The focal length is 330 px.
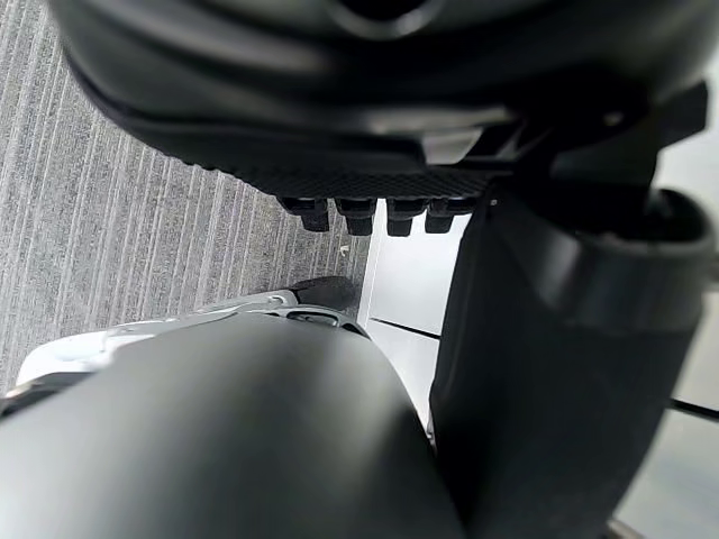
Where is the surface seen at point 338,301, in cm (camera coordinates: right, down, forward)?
(-6.1, 2.5, 58.3)

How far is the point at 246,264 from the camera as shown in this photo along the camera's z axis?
593 millimetres

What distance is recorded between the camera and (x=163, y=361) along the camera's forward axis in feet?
0.253

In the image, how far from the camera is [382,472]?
5.7cm

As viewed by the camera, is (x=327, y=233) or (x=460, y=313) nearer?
(x=460, y=313)

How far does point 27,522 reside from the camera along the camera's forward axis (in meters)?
0.038

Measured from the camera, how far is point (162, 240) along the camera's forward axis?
0.564 metres

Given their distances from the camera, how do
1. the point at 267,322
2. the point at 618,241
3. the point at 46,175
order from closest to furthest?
the point at 618,241, the point at 267,322, the point at 46,175

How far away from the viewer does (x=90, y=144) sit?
0.541 metres

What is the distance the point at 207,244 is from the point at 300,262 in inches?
6.27

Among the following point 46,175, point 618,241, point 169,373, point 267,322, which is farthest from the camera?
point 46,175

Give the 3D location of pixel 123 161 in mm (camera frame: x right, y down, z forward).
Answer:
(-412, -208, 552)

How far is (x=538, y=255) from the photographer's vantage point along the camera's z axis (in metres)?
0.046

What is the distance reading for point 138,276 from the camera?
1.824 feet

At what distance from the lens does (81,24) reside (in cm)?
4.4

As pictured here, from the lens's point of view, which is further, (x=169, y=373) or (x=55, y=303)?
(x=55, y=303)

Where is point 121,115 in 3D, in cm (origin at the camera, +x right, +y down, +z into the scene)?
(-4.2, -2.9, 5.6)

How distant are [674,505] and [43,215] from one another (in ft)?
2.572

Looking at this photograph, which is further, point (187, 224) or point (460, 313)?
point (187, 224)

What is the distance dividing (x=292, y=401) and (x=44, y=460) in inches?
1.45

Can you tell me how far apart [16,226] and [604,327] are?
30.12 inches

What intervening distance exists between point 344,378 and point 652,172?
0.081 m

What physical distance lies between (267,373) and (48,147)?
2.339 ft
